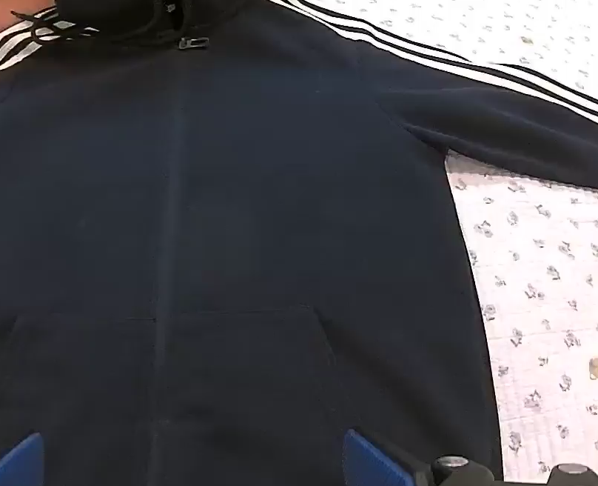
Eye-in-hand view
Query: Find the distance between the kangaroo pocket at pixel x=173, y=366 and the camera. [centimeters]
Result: About 38.4 centimeters
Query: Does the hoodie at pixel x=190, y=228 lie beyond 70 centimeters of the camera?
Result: Nope
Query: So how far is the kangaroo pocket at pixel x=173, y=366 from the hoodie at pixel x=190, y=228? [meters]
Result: About 0.123 meters
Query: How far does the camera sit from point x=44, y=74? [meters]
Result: About 0.565 meters
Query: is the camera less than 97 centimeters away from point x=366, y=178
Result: Yep
